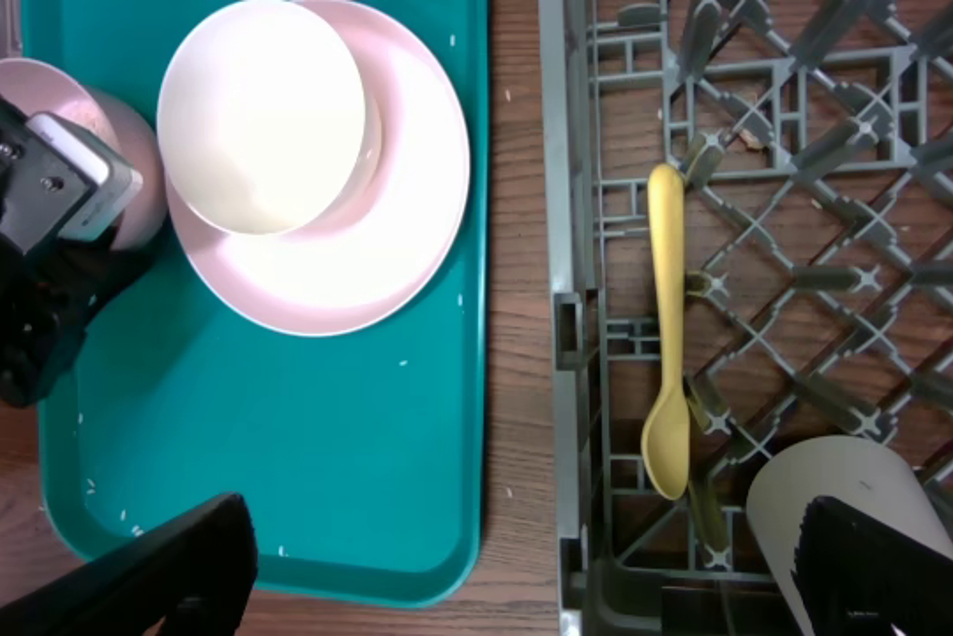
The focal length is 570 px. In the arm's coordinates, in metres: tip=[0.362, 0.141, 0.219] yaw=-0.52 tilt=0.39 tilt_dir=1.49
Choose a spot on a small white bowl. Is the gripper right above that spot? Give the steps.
Small white bowl: at (269, 117)
Going straight down, the gripper lands at: (583, 382)
Gap right in the image ≈ -0.196 m
Gap up in the image ≈ 0.132 m
Image right, in the arm's axes = (cos(yaw), sin(yaw)) = (cos(-0.52), sin(-0.52)) = (0.868, -0.497)
Image up, in the arm's axes = (-sin(yaw), cos(yaw)) = (0.497, 0.868)
Move = gap right × image right + gap up × image up = -0.196 × (0.868, -0.497) + 0.132 × (0.497, 0.868) = (-0.105, 0.212) m
New position = tip + move = (0.362, 0.141) + (-0.105, 0.212) = (0.257, 0.353) m
Distance to move = √((-0.105)² + 0.212²) = 0.237 m
Lined up (within 0.02 m)? 0.237 ≥ 0.02, so no
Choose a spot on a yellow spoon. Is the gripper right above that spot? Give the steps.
Yellow spoon: at (664, 442)
Going straight down, the gripper lands at: (583, 382)
Gap right in the image ≈ 0.034 m
Gap up in the image ≈ -0.035 m
Image right, in the arm's axes = (cos(yaw), sin(yaw)) = (cos(-0.52), sin(-0.52)) = (0.868, -0.497)
Image up, in the arm's axes = (-sin(yaw), cos(yaw)) = (0.497, 0.868)
Move = gap right × image right + gap up × image up = 0.034 × (0.868, -0.497) + (-0.035) × (0.497, 0.868) = (0.012, -0.047) m
New position = tip + move = (0.362, 0.141) + (0.012, -0.047) = (0.374, 0.094) m
Distance to move = √(0.012² + (-0.047)²) = 0.049 m
Lined up (within 0.02 m)? 0.049 ≥ 0.02, so no
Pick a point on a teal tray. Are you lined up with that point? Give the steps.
Teal tray: at (205, 407)
Going straight down, the gripper lands at: (583, 382)
Gap right in the image ≈ -0.249 m
Gap up in the image ≈ -0.046 m
Image right, in the arm's axes = (cos(yaw), sin(yaw)) = (cos(-0.52), sin(-0.52)) = (0.868, -0.497)
Image up, in the arm's axes = (-sin(yaw), cos(yaw)) = (0.497, 0.868)
Move = gap right × image right + gap up × image up = -0.249 × (0.868, -0.497) + (-0.046) × (0.497, 0.868) = (-0.239, 0.084) m
New position = tip + move = (0.362, 0.141) + (-0.239, 0.084) = (0.123, 0.225) m
Distance to move = √((-0.239)² + 0.084²) = 0.253 m
Lined up (within 0.02 m)? 0.253 ≥ 0.02, so no
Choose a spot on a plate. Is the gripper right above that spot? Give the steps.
Plate: at (315, 281)
Going straight down, the gripper lands at: (583, 382)
Gap right in the image ≈ -0.168 m
Gap up in the image ≈ 0.035 m
Image right, in the arm's axes = (cos(yaw), sin(yaw)) = (cos(-0.52), sin(-0.52)) = (0.868, -0.497)
Image up, in the arm's axes = (-sin(yaw), cos(yaw)) = (0.497, 0.868)
Move = gap right × image right + gap up × image up = -0.168 × (0.868, -0.497) + 0.035 × (0.497, 0.868) = (-0.128, 0.114) m
New position = tip + move = (0.362, 0.141) + (-0.128, 0.114) = (0.234, 0.255) m
Distance to move = √((-0.128)² + 0.114²) = 0.171 m
Lined up (within 0.02 m)? 0.171 ≥ 0.02, so no
